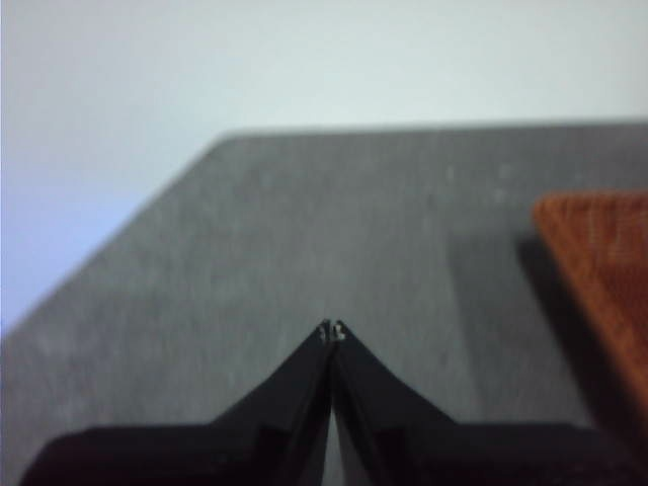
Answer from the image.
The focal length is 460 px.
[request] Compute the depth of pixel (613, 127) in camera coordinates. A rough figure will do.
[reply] 669 mm
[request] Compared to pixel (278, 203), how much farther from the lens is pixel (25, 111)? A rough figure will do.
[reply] 241 mm
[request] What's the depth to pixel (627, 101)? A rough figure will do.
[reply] 692 mm
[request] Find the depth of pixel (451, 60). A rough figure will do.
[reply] 679 mm
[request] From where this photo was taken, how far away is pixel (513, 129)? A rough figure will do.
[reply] 691 mm
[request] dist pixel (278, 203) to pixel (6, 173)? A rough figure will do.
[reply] 596 mm
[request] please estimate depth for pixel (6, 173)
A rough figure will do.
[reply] 816 mm
